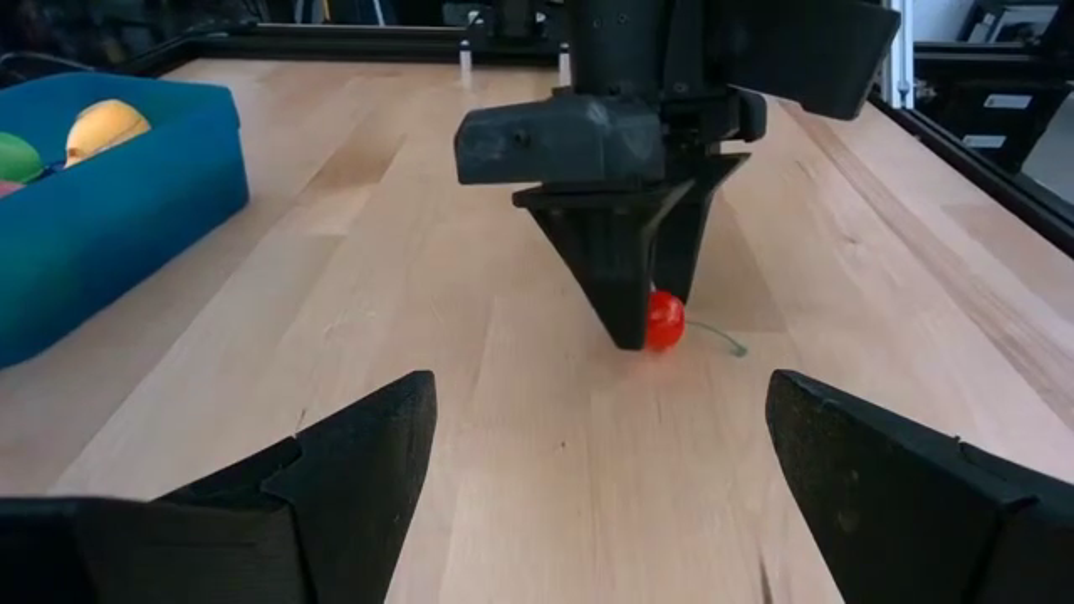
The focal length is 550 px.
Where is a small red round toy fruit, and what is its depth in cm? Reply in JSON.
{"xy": [665, 328], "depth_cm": 23.2}
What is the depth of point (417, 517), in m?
0.18
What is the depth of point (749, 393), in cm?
22.4
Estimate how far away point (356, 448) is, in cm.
7.3
